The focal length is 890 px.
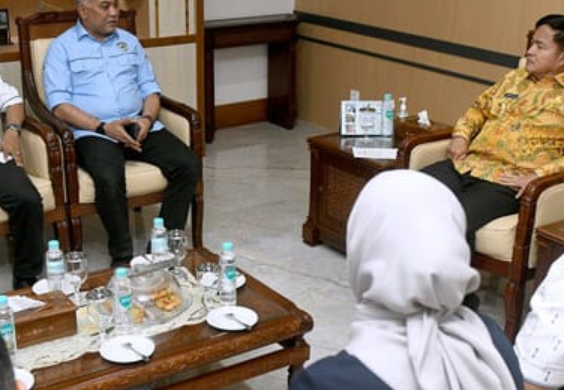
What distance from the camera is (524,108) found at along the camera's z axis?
360 cm

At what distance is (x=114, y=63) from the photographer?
400 cm

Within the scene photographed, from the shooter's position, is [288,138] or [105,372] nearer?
[105,372]

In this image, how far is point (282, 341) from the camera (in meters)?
2.74

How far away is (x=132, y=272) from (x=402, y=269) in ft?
5.29

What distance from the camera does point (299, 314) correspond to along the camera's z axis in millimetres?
2720

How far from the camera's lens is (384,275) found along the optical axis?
1389 millimetres

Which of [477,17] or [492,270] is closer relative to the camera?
[492,270]

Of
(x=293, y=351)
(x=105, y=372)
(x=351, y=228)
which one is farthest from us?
(x=293, y=351)

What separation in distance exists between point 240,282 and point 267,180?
7.26 feet

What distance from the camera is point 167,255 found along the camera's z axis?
3.06m

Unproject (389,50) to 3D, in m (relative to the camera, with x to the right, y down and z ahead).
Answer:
(0.64, -0.87, 5.44)

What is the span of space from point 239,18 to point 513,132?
2.70m

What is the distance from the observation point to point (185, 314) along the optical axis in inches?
105

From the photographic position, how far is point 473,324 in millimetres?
1438

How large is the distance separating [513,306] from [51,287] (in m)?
1.69

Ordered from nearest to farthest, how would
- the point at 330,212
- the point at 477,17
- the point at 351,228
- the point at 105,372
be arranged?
1. the point at 351,228
2. the point at 105,372
3. the point at 330,212
4. the point at 477,17

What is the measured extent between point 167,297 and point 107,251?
4.60ft

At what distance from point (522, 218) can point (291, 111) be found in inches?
118

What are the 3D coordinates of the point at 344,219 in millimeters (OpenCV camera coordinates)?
(275, 112, 3984)

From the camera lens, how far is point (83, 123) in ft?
12.6

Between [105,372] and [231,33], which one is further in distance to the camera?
[231,33]

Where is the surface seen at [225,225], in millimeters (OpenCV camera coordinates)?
(-278, 152, 4365)
